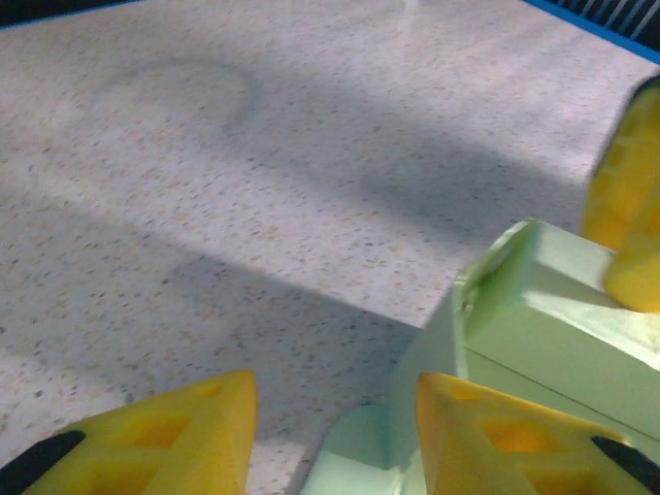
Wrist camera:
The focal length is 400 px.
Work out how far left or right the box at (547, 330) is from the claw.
Right 6.7 centimetres.
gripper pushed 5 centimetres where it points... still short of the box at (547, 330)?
Nope.
